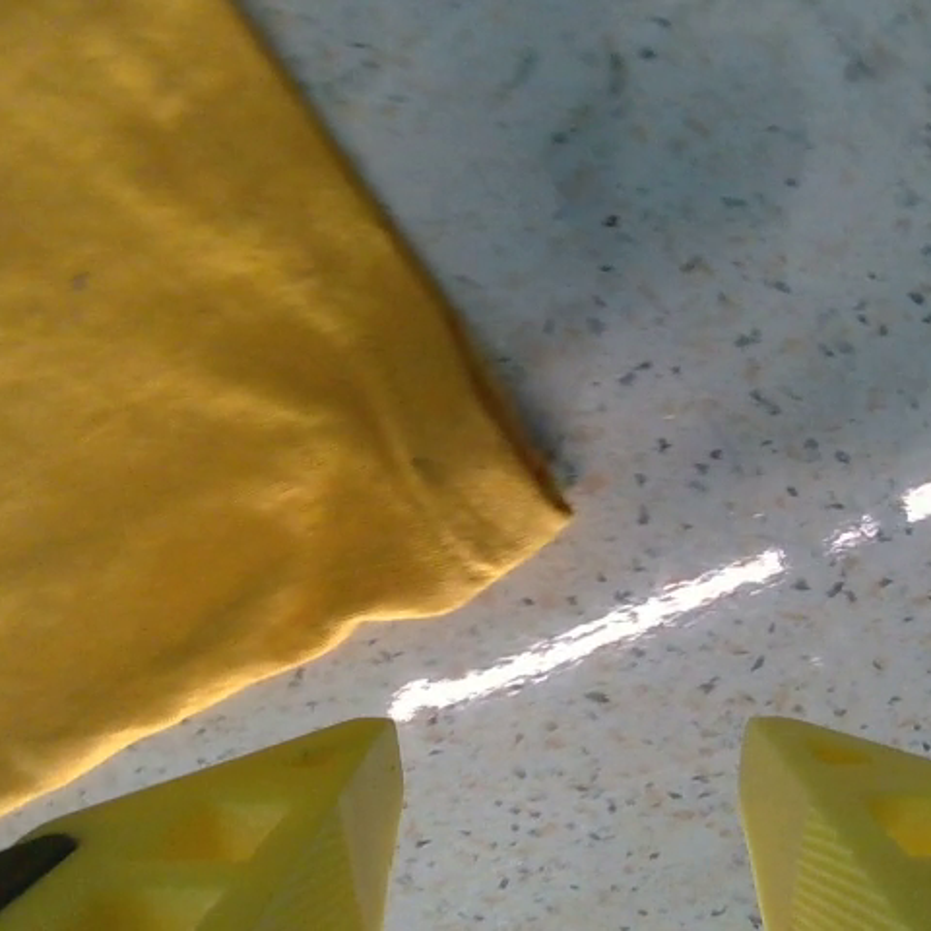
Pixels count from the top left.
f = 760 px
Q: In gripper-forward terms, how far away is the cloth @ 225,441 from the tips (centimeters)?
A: 5.2 cm
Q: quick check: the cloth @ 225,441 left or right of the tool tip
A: left
